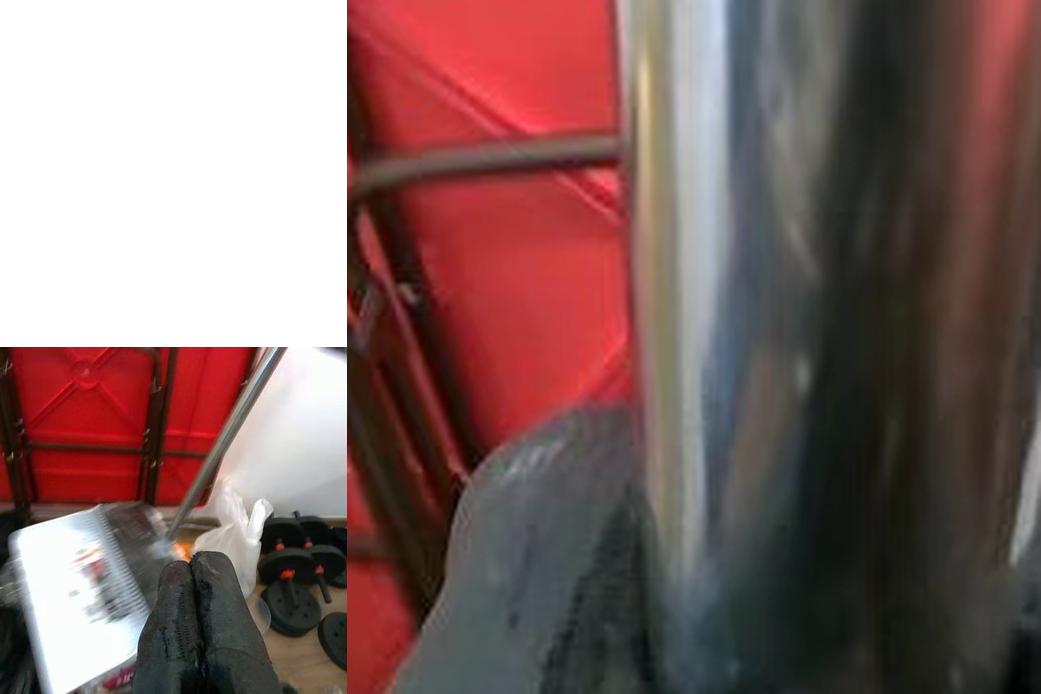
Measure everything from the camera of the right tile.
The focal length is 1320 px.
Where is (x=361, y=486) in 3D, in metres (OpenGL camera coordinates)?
(-0.188, -0.079, -0.747)

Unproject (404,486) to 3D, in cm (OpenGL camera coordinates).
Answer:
(-16.5, -7.9, -75.3)

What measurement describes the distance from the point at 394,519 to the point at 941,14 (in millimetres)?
735

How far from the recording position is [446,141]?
668 millimetres

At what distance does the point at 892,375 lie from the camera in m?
0.064

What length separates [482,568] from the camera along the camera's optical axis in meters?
0.071

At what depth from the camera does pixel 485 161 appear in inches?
24.71

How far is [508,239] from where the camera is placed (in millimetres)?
689

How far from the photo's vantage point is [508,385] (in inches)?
29.56

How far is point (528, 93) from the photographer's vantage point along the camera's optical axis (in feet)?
2.080

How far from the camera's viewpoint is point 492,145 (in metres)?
0.631

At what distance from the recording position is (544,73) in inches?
24.61

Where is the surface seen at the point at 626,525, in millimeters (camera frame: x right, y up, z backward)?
(-4, -9, -71)
